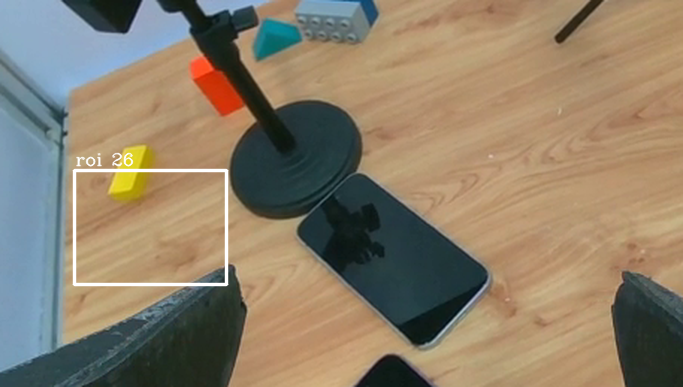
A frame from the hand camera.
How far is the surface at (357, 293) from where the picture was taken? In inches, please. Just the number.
17.7

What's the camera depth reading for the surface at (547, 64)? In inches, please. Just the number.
20.1

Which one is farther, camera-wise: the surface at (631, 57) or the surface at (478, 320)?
surface at (631, 57)

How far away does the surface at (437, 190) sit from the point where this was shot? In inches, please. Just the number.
18.9

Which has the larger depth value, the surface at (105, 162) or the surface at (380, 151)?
surface at (105, 162)

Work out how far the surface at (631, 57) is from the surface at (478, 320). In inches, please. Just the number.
9.7

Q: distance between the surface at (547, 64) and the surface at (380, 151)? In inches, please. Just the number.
6.0

